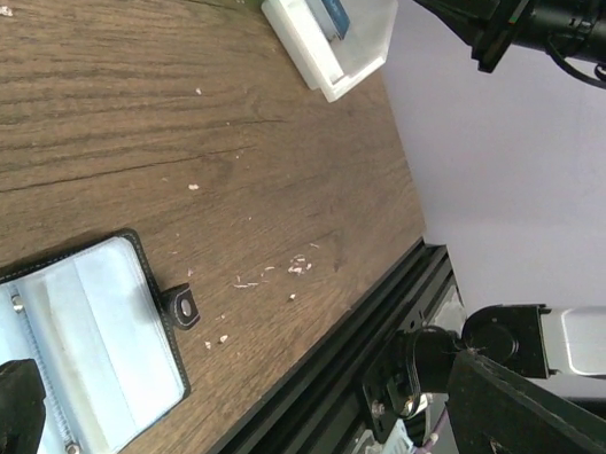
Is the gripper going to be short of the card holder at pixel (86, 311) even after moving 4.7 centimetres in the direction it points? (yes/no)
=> Yes.
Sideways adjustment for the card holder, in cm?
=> Left 7.6 centimetres.
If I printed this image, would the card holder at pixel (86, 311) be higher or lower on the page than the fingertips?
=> Higher.
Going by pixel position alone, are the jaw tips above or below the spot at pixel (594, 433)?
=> Above.
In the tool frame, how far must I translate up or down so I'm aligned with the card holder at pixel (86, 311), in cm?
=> Down 5.9 centimetres.
